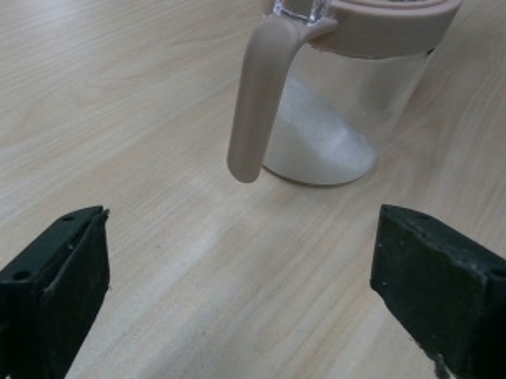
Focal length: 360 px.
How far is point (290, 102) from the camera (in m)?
0.167
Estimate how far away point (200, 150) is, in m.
0.213
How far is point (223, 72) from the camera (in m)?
0.271
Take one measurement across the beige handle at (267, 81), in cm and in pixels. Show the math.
Physical size ≈ 6.1 cm
Edge pixels: (228, 157), (298, 23)
Size in the image = √((298 - 228)² + (157 - 23)²) = 151 px
